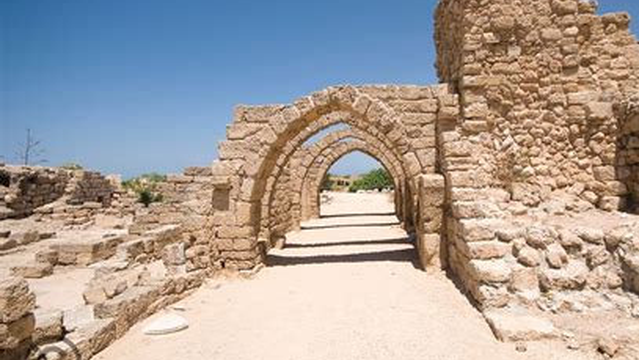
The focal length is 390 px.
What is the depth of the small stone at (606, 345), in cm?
353.1
